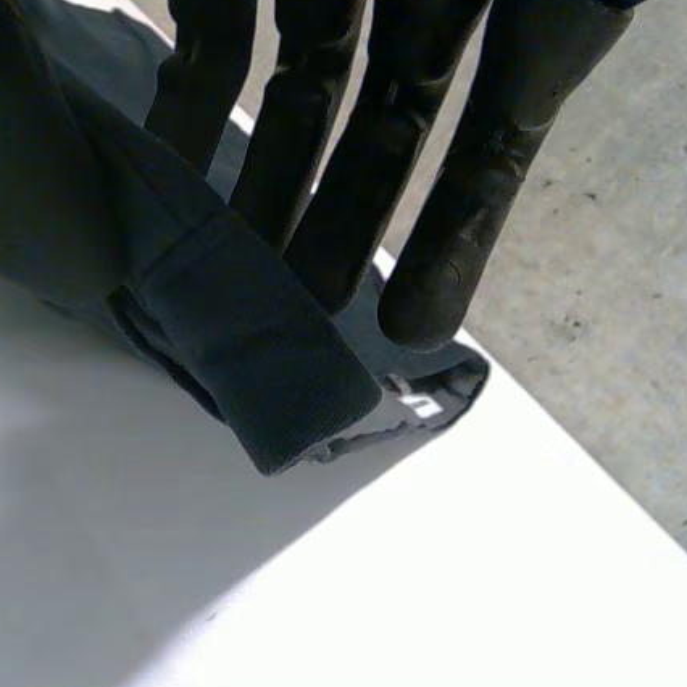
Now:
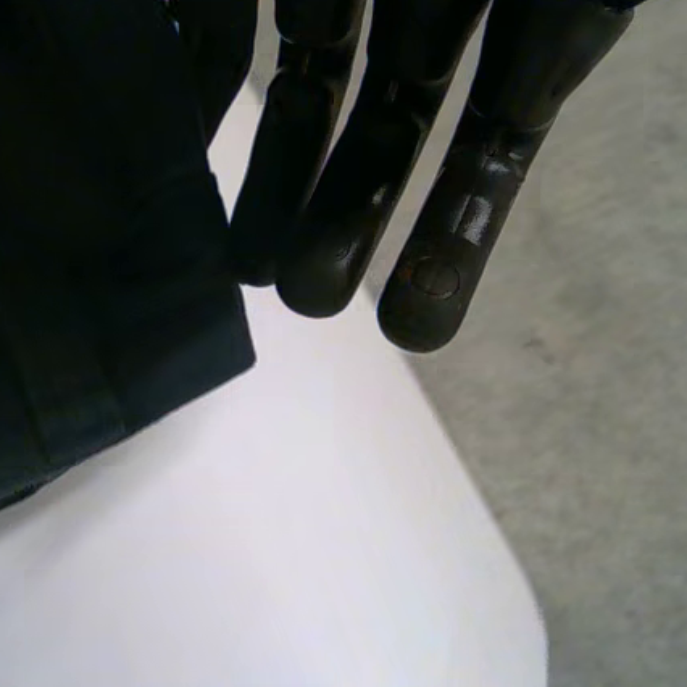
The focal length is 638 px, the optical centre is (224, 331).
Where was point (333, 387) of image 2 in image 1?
[605, 561]
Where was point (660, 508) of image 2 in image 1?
out of view
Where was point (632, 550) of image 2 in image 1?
out of view
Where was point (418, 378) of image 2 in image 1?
[672, 533]
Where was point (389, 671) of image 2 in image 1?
out of view
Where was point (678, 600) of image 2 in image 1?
out of view
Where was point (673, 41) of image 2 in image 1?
out of view
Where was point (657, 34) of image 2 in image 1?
out of view
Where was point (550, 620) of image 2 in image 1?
out of view
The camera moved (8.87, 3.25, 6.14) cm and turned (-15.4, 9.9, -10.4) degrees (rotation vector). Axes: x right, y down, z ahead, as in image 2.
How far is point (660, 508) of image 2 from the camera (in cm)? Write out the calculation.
In image 1: out of view, so can't triangulate
Estimated depth ≈ 52.5 cm
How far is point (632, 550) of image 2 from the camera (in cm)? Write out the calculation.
In image 1: out of view, so can't triangulate
Estimated depth ≈ 54.2 cm
